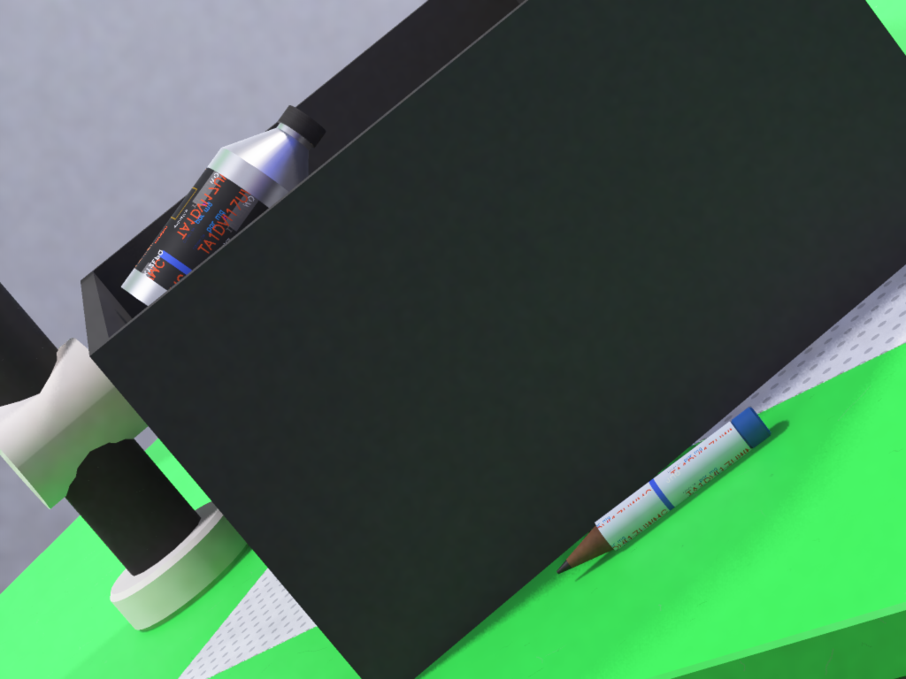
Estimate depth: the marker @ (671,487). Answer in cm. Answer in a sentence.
The camera is 96.4 cm from the marker @ (671,487).
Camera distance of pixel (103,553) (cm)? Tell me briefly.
190.0 cm or so.
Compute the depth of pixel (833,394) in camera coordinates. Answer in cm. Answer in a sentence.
The camera is 95.7 cm from pixel (833,394).
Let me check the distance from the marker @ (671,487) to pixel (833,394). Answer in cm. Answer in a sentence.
They're about 8.5 cm apart.
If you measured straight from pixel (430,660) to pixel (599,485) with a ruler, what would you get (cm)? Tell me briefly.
Just about 11.8 cm.
